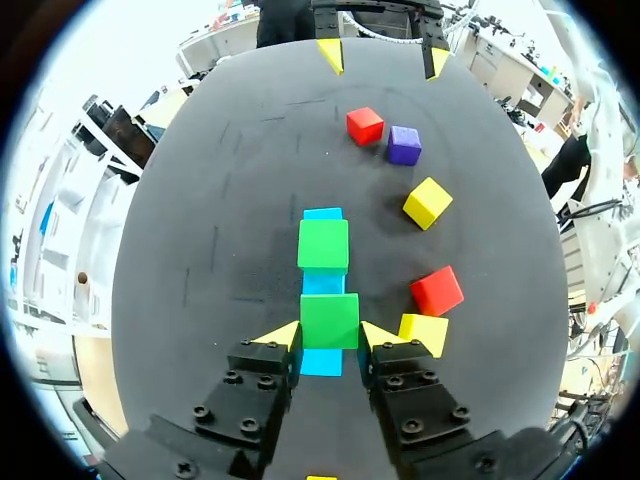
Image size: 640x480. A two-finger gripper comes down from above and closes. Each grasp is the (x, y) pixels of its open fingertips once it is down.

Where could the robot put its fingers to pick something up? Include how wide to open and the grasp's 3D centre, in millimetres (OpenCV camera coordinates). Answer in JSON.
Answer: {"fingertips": [[377, 149], [422, 153]], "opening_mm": 52, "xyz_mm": [79, -103, 206]}

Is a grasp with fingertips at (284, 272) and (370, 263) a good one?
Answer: Yes

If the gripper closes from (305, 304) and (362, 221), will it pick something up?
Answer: Yes

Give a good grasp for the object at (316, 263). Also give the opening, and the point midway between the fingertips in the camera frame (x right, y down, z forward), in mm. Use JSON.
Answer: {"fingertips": [[292, 256], [363, 256]], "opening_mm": 52, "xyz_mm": [-2, 9, 153]}

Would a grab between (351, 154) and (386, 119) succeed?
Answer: Yes

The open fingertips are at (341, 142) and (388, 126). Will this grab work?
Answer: Yes

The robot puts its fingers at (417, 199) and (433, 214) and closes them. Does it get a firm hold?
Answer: No

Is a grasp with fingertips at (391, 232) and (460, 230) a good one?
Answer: No

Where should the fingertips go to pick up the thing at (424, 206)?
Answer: [[417, 249], [427, 174]]

